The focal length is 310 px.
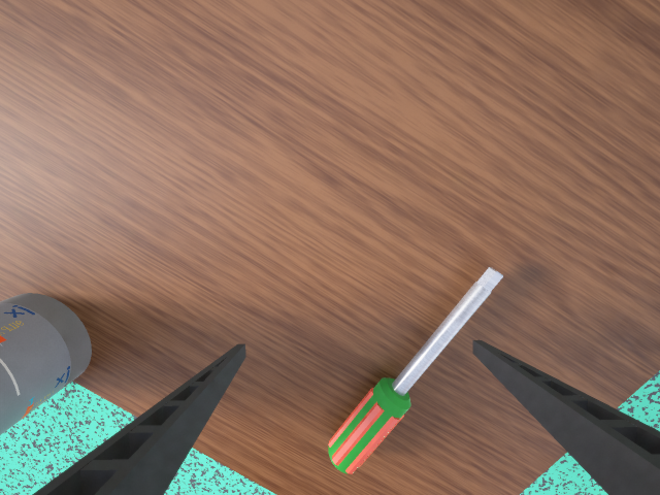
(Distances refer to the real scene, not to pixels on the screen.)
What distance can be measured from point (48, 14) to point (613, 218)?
0.975 feet

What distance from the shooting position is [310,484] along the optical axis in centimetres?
21.3

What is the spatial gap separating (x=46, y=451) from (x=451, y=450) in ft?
0.949

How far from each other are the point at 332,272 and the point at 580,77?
0.487 ft

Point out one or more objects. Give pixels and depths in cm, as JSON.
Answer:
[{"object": "screwdriver", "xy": [394, 392], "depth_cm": 17.0}]

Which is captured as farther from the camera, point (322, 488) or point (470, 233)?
point (322, 488)

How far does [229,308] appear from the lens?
0.604ft

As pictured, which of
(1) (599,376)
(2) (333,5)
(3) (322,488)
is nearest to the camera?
(2) (333,5)

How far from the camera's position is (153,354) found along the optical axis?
0.197 meters

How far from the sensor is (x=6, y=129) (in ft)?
0.551

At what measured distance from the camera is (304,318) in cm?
18.1

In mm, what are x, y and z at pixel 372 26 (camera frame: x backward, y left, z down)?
(-141, -20, -102)

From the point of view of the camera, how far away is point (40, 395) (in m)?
0.170

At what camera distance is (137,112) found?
160 millimetres

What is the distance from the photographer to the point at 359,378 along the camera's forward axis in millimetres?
189

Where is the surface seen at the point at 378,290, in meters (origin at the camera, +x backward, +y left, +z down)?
(-0.173, -0.028, 0.024)

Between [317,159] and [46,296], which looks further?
[46,296]

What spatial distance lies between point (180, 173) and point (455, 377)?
196mm
